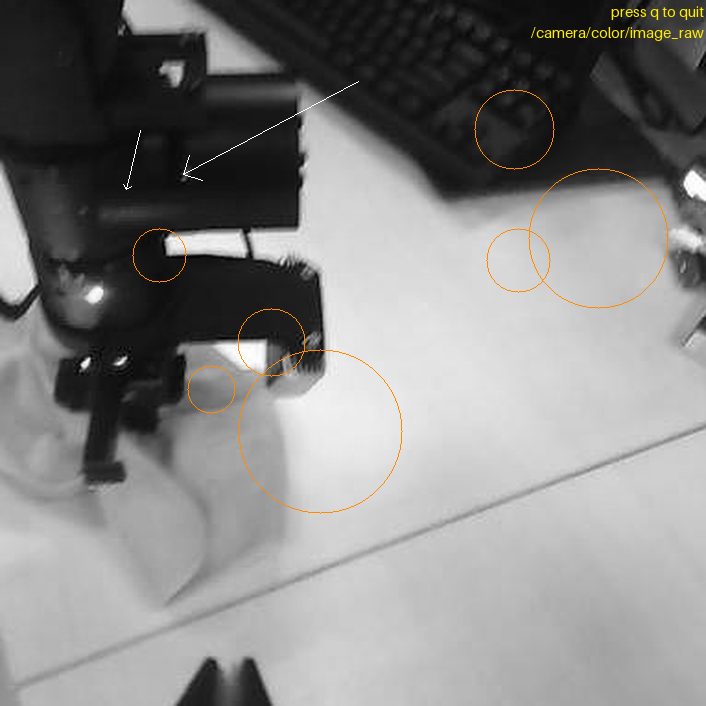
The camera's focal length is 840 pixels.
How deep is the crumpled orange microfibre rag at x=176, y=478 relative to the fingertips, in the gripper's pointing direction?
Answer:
approximately 268mm
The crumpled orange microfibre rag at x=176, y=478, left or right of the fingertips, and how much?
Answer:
left: 63mm
